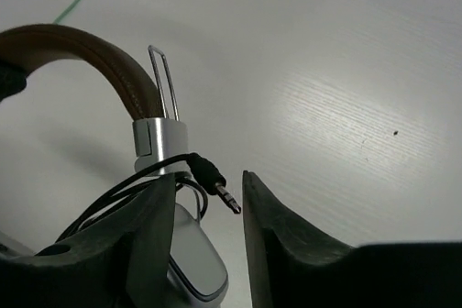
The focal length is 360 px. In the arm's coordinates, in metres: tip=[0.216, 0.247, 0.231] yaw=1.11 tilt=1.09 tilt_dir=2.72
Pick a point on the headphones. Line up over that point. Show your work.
Headphones: pixel (197, 272)
Going straight down, the gripper lands at: (210, 182)
Offset right in the image ~ -0.004 m
Offset up in the image ~ -0.037 m
Image right, in the arm's axes = (cos(yaw), sin(yaw)) = (cos(1.11), sin(1.11)) = (0.445, 0.896)
Image up, in the arm's axes = (-sin(yaw), cos(yaw)) = (-0.896, 0.445)
Move = offset right * image right + offset up * image up = -0.004 * (0.445, 0.896) + (-0.037) * (-0.896, 0.445) = (0.031, -0.020) m
Target = tip + move = (0.216, 0.247) + (0.031, -0.020) = (0.247, 0.227) m
Length of the move = sqrt(0.031**2 + (-0.020)**2) = 0.037 m
Lined up to begin with (within 0.02 m)? 0.037 >= 0.02, so no
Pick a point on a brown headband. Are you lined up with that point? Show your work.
Brown headband: pixel (28, 48)
Going straight down, the gripper lands at: (210, 182)
Offset right in the image ~ -0.093 m
Offset up in the image ~ 0.071 m
Image right, in the arm's axes = (cos(yaw), sin(yaw)) = (cos(1.11), sin(1.11)) = (0.445, 0.896)
Image up, in the arm's axes = (-sin(yaw), cos(yaw)) = (-0.896, 0.445)
Move = offset right * image right + offset up * image up = -0.093 * (0.445, 0.896) + 0.071 * (-0.896, 0.445) = (-0.105, -0.052) m
Target = tip + move = (0.216, 0.247) + (-0.105, -0.052) = (0.111, 0.195) m
Length of the move = sqrt((-0.105)**2 + (-0.052)**2) = 0.117 m
Lined up (within 0.02 m)? 0.117 >= 0.02, so no
